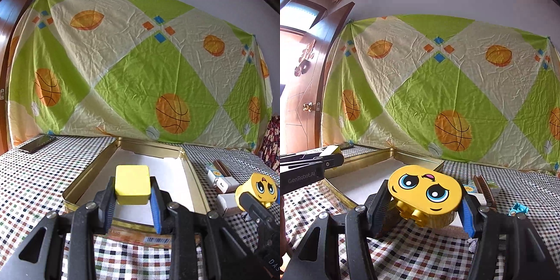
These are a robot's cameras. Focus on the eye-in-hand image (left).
farther from viewpoint the yellow box at pixel (132, 184) vs the dark phone at pixel (37, 143):
the dark phone
depth to the bedsheet at pixel (136, 71):
428 mm
the spot at pixel (123, 162) z distance from camera:
329 mm
depth at the spot at pixel (144, 188):
99 mm
point-to-point distance the yellow box at pixel (132, 184)–the bedsheet at pixel (136, 71):
432 mm
depth of the spot at pixel (222, 192):
230 mm
the spot at pixel (137, 103) camera range:
470 mm
